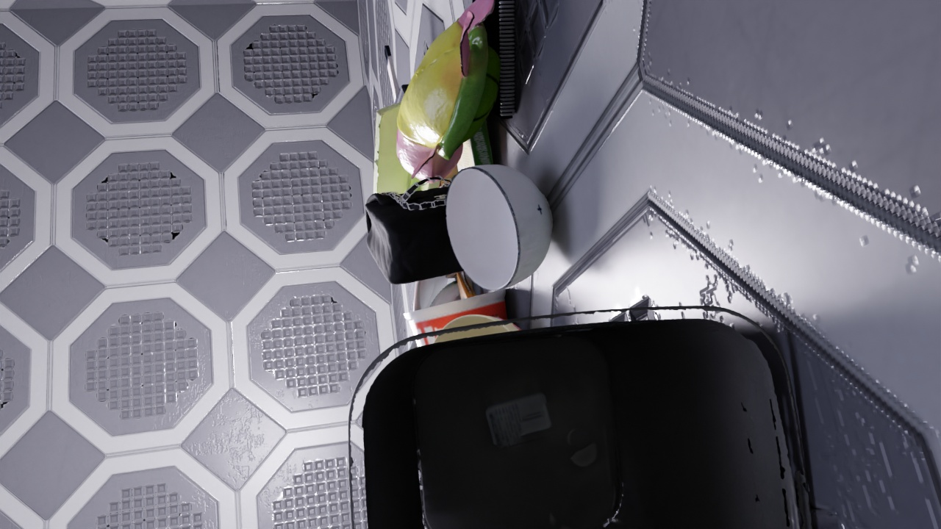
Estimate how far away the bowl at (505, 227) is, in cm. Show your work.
Edge pixels: (497, 164), (497, 290)
Actual size ≈ 11.5 cm
Size in pixels = 290 - 164 = 126 px
Focal length ≈ 670 px
Distance from the camera = focal length × actual size / size in pixels = 670 × 11.5 / 126 = 61.2 cm
